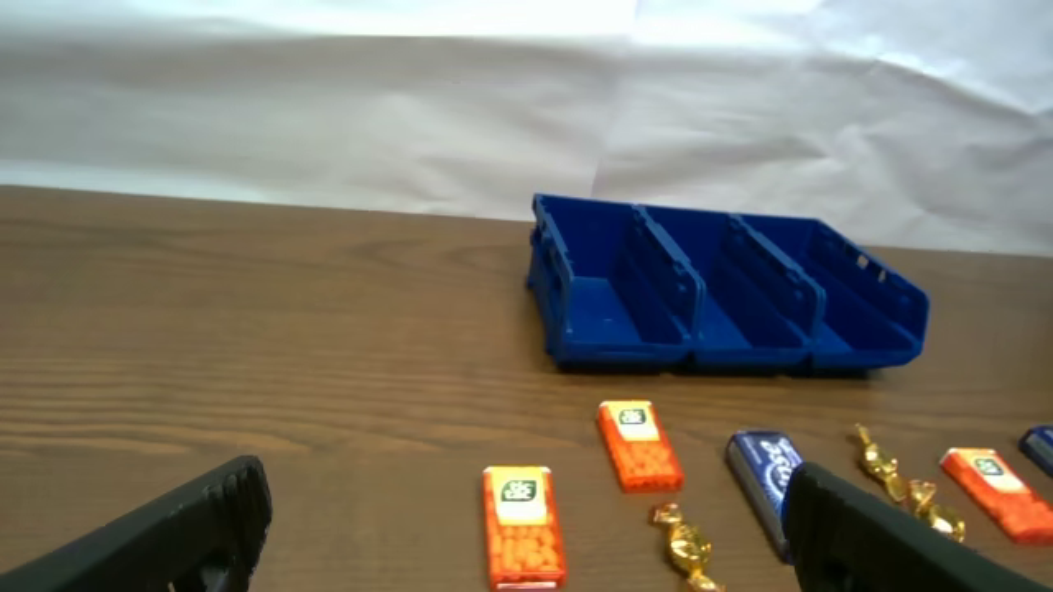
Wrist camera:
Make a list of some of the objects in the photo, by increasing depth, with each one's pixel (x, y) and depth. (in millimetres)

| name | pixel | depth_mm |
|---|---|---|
| orange candy box | [524, 533] | 266 |
| gold wrapped candy | [686, 546] | 277 |
| dark blue candy box | [762, 462] | 318 |
| orange candy box | [644, 459] | 324 |
| gold wrapped candy | [917, 495] | 329 |
| orange candy box | [996, 487] | 337 |
| blue plastic bin | [874, 316] | 453 |
| blue plastic bin | [759, 309] | 458 |
| blue plastic bin | [609, 286] | 518 |

